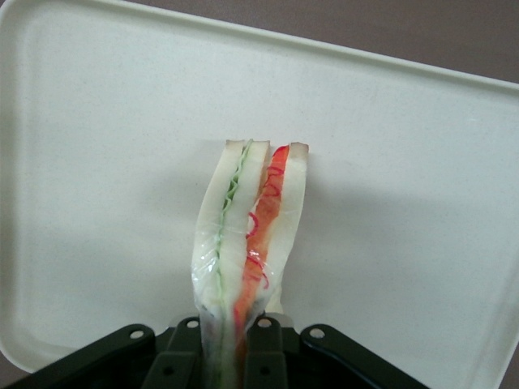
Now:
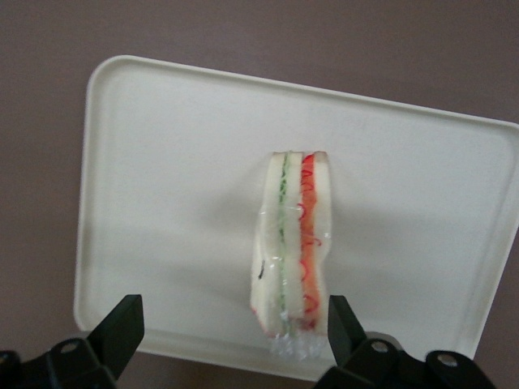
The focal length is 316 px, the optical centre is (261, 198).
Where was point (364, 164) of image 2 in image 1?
[373, 148]
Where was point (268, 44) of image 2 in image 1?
out of view
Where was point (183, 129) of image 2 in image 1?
[134, 95]
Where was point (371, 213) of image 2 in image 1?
[379, 211]
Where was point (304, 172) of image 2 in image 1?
moved
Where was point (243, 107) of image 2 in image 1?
[214, 67]
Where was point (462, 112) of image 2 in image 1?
[505, 79]
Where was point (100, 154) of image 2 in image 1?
[21, 127]
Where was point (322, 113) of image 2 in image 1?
[320, 77]
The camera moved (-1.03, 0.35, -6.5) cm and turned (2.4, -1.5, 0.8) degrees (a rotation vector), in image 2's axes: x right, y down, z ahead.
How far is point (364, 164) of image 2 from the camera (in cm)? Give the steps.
Same point in image 1: (373, 148)
Lens distortion: small
Corrected for the turn = (373, 148) rotated by (-2.4, 1.5, -0.8) degrees = (381, 159)
Shift in x = 381 - 364 = 17 px
Pixels from centre = 381 - 261 = 120 px
Depth = (focal length * move right - pixels from centre * move ahead) / shift = (316 * (-1.03) - 120 * (-6.5)) / 17 = (-325.48 - (-780)) / 17 = 454.52 / 17 = 26.7 cm
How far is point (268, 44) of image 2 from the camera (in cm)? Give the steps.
Same point in image 1: out of view, so can't triangulate
Depth ~ 25.6 cm
